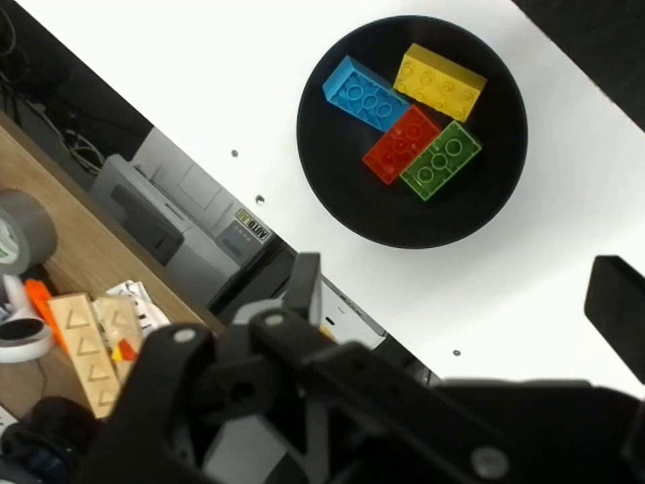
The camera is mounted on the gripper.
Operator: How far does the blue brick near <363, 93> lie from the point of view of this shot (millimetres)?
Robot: It's 378mm away.
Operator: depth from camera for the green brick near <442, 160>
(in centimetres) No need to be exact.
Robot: I'd say 39cm.
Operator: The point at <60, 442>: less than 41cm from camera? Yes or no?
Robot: no
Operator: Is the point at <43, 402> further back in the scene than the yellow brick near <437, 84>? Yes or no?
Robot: yes
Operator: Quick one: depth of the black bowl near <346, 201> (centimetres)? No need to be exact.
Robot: Looks like 41cm.
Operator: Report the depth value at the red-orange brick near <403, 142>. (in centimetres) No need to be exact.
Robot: The depth is 40cm.
